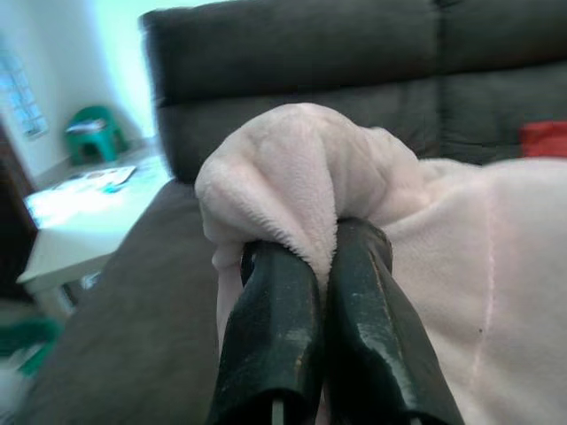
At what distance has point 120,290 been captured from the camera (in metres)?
0.485

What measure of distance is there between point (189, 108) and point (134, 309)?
1.714ft

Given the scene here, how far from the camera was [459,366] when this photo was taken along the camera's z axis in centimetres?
9.3

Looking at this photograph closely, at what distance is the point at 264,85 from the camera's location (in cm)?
83.1

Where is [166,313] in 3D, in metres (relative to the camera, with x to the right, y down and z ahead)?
(-0.152, 0.134, 0.449)

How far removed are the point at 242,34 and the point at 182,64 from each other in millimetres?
150

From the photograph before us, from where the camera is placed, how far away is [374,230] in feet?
0.287

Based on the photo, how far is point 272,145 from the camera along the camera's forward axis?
0.272ft

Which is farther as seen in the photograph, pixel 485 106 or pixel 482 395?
pixel 485 106

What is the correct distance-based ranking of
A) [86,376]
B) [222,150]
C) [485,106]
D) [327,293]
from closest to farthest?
[327,293]
[222,150]
[86,376]
[485,106]

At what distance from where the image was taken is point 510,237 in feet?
0.345

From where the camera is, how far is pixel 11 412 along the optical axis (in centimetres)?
53.6

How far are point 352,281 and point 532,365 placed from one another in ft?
0.210

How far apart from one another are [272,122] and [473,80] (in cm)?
94.9

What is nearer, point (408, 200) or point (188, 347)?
point (408, 200)

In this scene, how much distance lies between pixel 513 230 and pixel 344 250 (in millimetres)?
66

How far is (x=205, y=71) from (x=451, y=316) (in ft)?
2.688

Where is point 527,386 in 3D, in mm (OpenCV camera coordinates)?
(60, 45, 89)

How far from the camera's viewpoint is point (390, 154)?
0.108 meters

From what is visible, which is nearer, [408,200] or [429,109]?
[408,200]

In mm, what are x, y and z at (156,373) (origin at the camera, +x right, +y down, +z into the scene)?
(-141, 179, 383)

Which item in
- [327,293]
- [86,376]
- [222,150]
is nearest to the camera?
[327,293]

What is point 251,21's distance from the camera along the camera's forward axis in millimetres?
800
